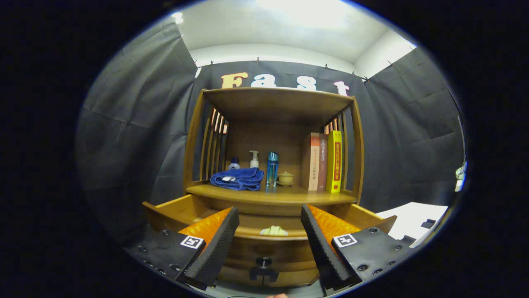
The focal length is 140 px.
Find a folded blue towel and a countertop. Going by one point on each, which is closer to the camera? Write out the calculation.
Folded blue towel: pixel (237, 178), depth ≈ 52.1 cm
Countertop: pixel (289, 195), depth ≈ 46.8 cm
Depths: 46.8 < 52.1
Closer to the camera: countertop
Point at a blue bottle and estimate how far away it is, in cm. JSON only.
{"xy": [272, 168], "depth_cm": 73.2}
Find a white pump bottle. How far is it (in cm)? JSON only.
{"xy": [254, 158], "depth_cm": 75.8}
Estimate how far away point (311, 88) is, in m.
1.27
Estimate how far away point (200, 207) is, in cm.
43.5
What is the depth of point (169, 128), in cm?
98.5
